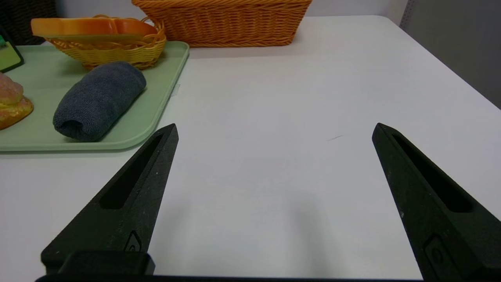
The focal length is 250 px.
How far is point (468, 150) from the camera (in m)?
0.247
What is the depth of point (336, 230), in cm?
19.0
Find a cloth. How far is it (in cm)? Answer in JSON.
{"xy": [97, 100], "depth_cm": 25.7}
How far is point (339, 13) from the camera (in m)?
0.572
